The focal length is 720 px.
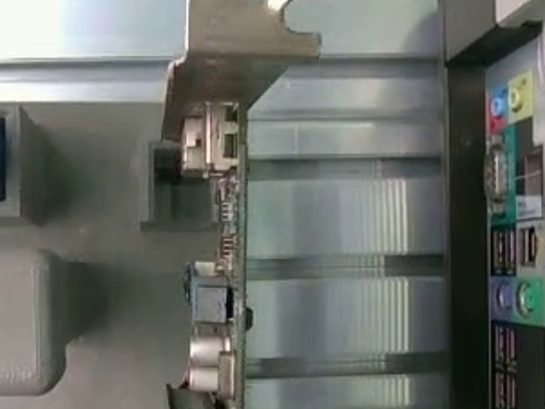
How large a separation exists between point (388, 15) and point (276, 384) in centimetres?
15.4

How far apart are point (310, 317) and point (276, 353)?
0.020m

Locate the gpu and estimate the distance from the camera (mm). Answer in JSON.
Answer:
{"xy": [210, 301], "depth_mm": 146}

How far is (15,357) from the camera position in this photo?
12.9 centimetres

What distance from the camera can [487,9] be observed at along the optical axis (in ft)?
0.848

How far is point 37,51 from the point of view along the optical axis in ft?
0.919

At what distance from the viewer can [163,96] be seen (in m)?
0.286

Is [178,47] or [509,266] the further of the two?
[178,47]

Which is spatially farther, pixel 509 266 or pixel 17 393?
pixel 509 266

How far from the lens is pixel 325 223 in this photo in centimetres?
29.3

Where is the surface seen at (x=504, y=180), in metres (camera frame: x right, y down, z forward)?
(0.082, -0.008, 0.271)

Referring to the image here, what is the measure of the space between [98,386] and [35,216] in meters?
0.070

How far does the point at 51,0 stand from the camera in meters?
0.283

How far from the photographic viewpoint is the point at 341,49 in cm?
30.0

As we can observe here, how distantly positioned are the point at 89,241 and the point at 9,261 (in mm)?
140

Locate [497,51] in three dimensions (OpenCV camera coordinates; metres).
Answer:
(0.078, -0.053, 0.272)

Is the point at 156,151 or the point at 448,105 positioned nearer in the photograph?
the point at 156,151

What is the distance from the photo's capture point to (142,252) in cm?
27.3
